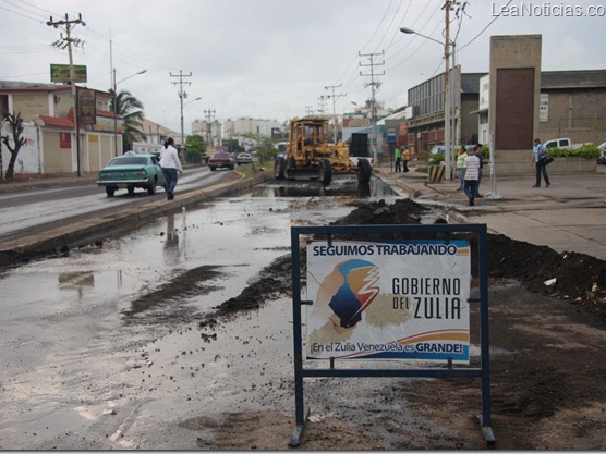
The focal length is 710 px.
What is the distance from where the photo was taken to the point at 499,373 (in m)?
5.29

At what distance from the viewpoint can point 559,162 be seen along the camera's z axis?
114 feet

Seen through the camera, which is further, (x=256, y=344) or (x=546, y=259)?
(x=546, y=259)

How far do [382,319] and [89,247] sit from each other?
29.7 ft

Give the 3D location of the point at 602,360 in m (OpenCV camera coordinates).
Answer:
(2.36, 1.06, 5.60)

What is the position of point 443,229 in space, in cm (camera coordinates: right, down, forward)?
(84, 1, 425)

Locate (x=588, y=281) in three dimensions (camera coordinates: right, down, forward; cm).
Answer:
(318, 61, 793)

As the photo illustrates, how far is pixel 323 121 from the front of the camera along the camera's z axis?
36552 millimetres

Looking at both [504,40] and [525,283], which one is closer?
[525,283]

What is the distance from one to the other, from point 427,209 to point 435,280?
14.6m

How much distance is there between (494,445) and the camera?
4.05 metres

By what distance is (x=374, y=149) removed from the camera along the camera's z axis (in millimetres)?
73812

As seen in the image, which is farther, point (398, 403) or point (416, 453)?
point (398, 403)

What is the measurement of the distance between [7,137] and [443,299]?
40.8m

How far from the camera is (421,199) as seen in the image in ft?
75.2

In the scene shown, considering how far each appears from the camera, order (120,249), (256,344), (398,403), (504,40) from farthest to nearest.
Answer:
1. (504,40)
2. (120,249)
3. (256,344)
4. (398,403)

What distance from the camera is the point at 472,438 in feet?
13.6

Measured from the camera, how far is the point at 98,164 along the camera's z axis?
2567 inches

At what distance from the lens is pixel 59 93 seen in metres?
58.9

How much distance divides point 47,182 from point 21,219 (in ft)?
76.4

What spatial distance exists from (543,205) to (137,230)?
10.3m

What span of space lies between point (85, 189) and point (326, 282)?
2949 centimetres

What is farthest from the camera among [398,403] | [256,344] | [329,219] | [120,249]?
[329,219]
